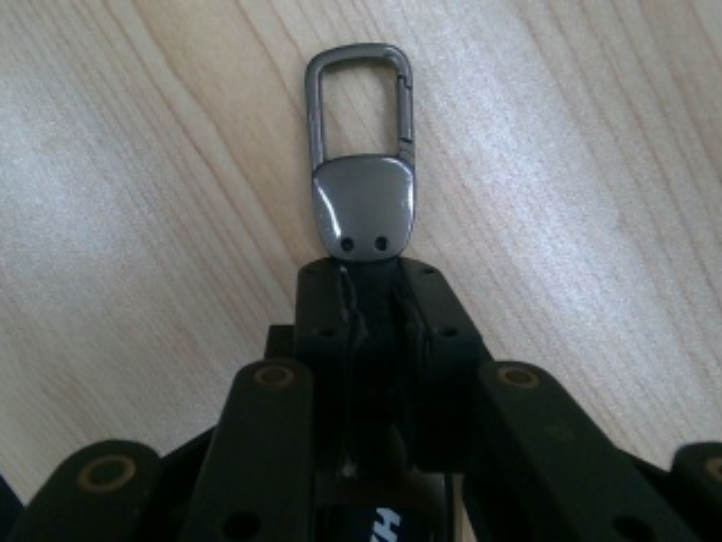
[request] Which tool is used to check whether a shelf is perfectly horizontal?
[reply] A spirit level.
[request] Guess how far the point at 628,364 is from the lens. Use inches. Reply in plain English.
[reply] The camera sees the point at 628,364 at a depth of 4.6 in.
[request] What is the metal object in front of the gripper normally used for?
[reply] It is normally used for holding keys together or attaching them to a belt or bag.
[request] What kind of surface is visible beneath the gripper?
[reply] It is a light-coloured surface with a wood-grain pattern.
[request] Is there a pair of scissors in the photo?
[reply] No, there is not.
